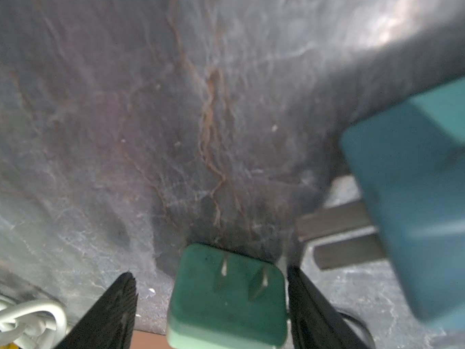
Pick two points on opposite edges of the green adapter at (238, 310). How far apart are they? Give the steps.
Real size ≈ 4.4 cm
Endpoints: (172, 292), (288, 324)
Apparent size = √((288 − 172)² + (324 − 292)²) = 120 px
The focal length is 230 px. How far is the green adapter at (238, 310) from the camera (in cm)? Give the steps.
Depth = focal length × real size ÷ apparent size = 230 × 4.4 ÷ 120 = 8.4 cm
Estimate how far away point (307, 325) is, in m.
0.08
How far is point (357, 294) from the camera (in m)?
0.10
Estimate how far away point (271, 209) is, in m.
0.07
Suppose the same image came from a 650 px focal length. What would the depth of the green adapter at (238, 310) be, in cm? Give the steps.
Depth = focal length × real size ÷ apparent size = 650 × 4.4 ÷ 120 = 23.8 cm
